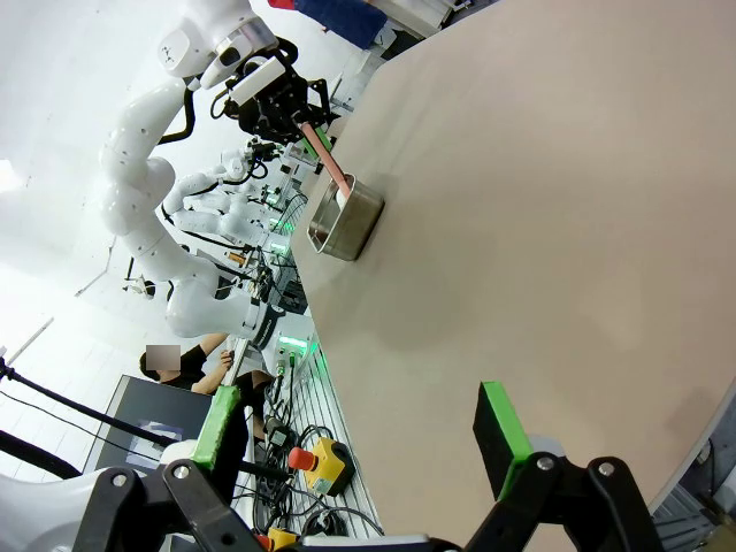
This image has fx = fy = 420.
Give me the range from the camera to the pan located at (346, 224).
about 58.4 cm
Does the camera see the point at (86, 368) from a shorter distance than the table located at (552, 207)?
no
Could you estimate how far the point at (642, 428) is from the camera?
about 16.4 cm
